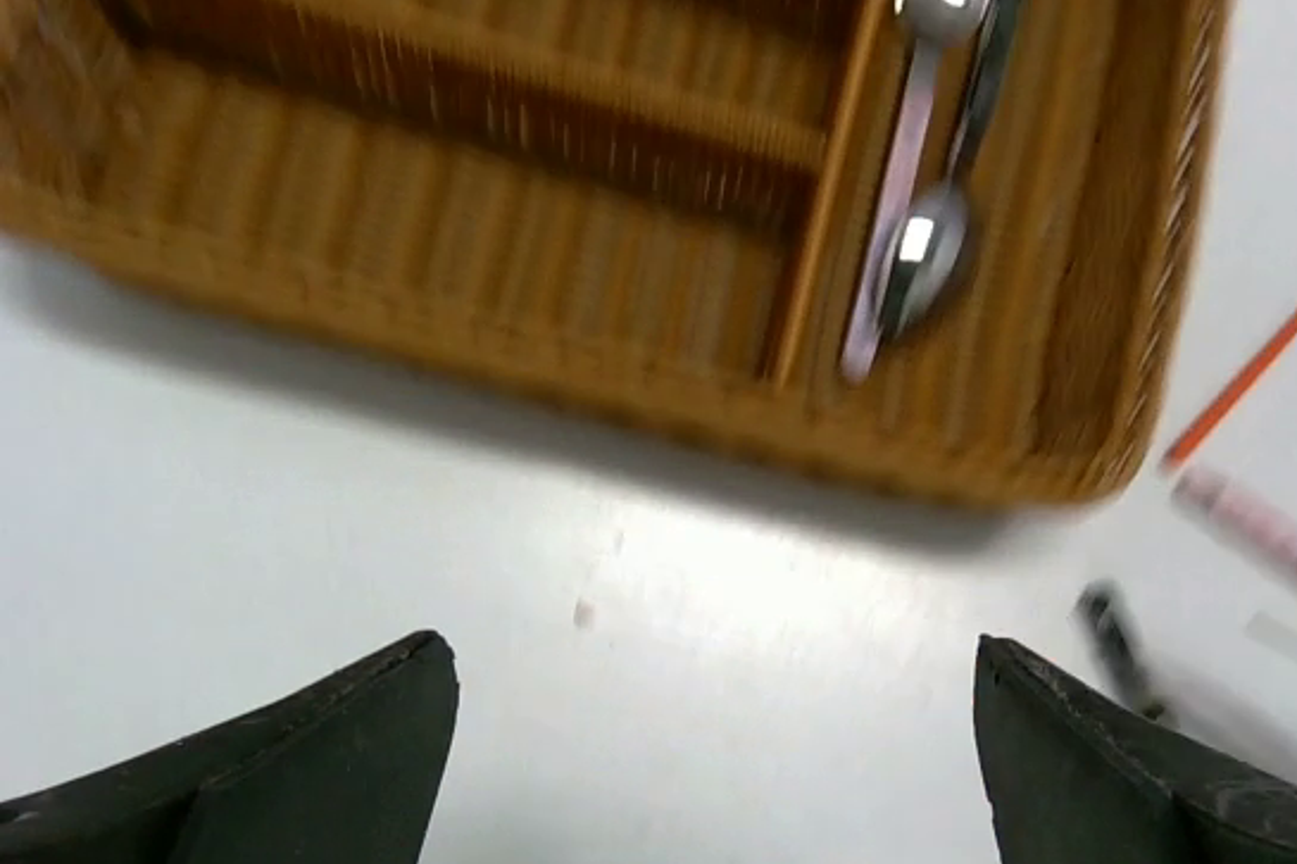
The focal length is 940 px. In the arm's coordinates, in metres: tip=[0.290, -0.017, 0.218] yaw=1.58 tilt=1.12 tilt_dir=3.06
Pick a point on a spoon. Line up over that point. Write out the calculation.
Spoon: at (938, 29)
Spot straight below the gripper: (634, 719)
Offset right in the picture ≈ 0.110 m
Offset up in the picture ≈ 0.272 m
Picture right, in the arm's axes = (cos(yaw), sin(yaw)) = (cos(1.58), sin(1.58)) = (-0.009, 1.000)
Picture up, in the arm's axes = (-sin(yaw), cos(yaw)) = (-1.000, -0.009)
Move = offset right × picture right + offset up × picture up = 0.110 × (-0.009, 1.000) + 0.272 × (-1.000, -0.009) = (-0.273, 0.108) m
Goal = tip + move = (0.290, -0.017) + (-0.273, 0.108) = (0.017, 0.091) m
Distance to move = √((-0.273)² + 0.108²) = 0.294 m
Lined up already (within 0.02 m)? 0.294 ≥ 0.02, so no
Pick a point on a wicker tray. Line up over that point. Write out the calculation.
Wicker tray: at (567, 186)
Spot straight below the gripper: (634, 719)
Offset right in the picture ≈ -0.033 m
Offset up in the picture ≈ 0.199 m
Picture right, in the arm's axes = (cos(yaw), sin(yaw)) = (cos(1.58), sin(1.58)) = (-0.009, 1.000)
Picture up, in the arm's axes = (-sin(yaw), cos(yaw)) = (-1.000, -0.009)
Move = offset right × picture right + offset up × picture up = -0.033 × (-0.009, 1.000) + 0.199 × (-1.000, -0.009) = (-0.199, -0.035) m
Goal = tip + move = (0.290, -0.017) + (-0.199, -0.035) = (0.091, -0.052) m
Distance to move = √((-0.199)² + (-0.035)²) = 0.202 m
Lined up already (within 0.02 m)? 0.202 ≥ 0.02, so no
